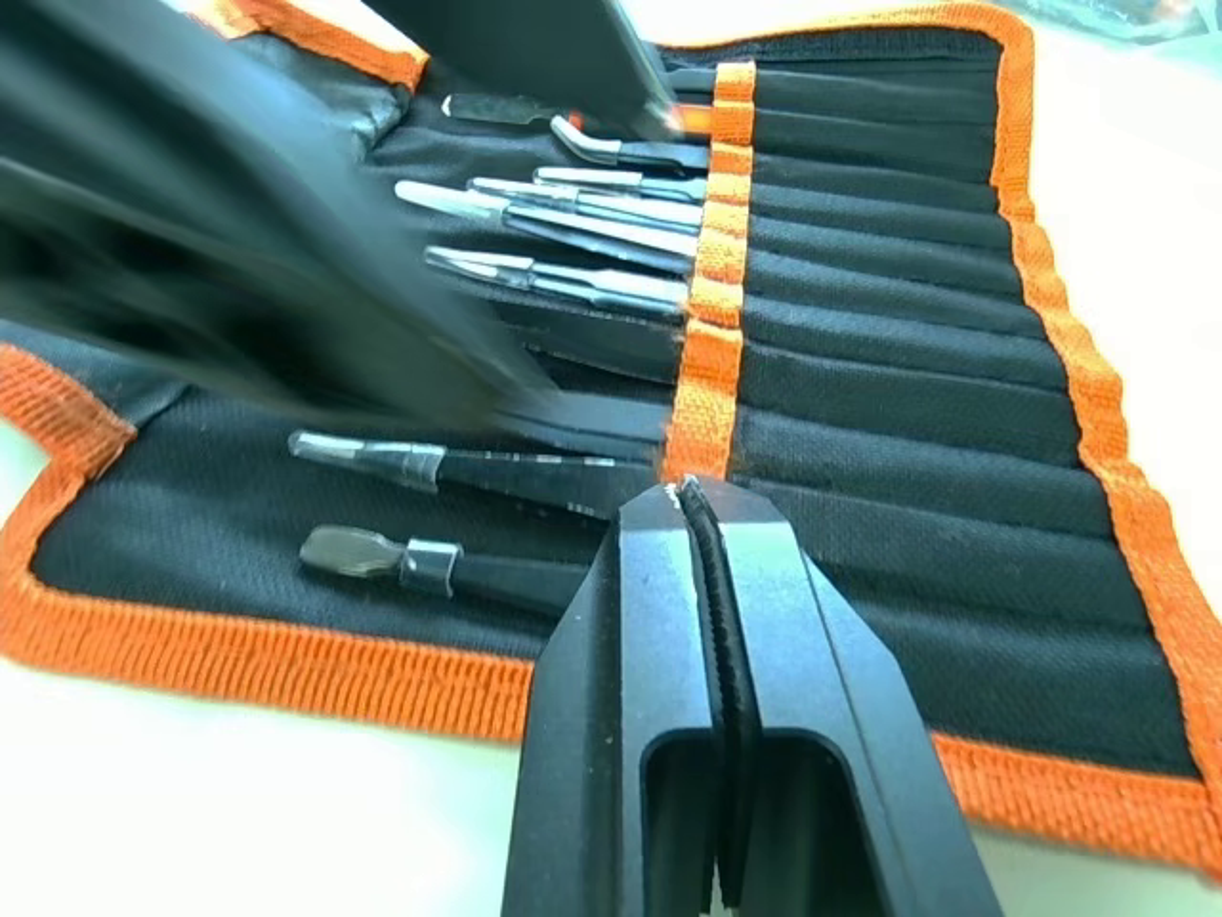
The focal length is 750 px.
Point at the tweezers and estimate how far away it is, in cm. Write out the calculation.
Pixel: (596, 180)
Opposite edges: (533, 175), (704, 191)
Span in the image = sqrt((704 - 533)^2 + (191 - 175)^2) = 172 px
Actual span ≈ 4.0 cm
Distance from the camera = focal length * actual span / span in the image = 750 * 4.0 / 172 = 17.4 cm
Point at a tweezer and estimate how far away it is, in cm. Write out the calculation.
Pixel: (659, 249)
Opposite edges: (399, 197), (693, 256)
Span in the image = sqrt((693 - 399)^2 + (256 - 197)^2) = 300 px
Actual span ≈ 6.8 cm
Distance from the camera = focal length * actual span / span in the image = 750 * 6.8 / 300 = 17.0 cm
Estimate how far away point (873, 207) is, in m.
0.181
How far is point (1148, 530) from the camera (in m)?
0.116
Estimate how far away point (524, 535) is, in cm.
11.3
